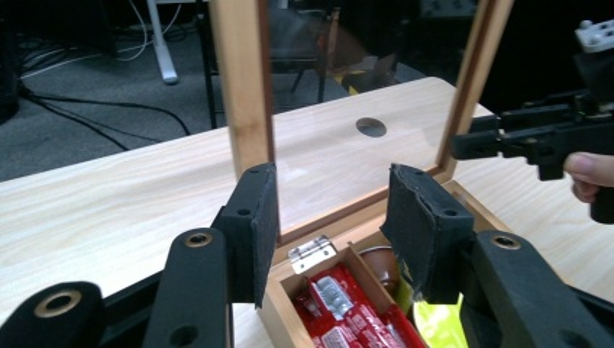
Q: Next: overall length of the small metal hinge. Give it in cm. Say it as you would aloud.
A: Four centimetres.
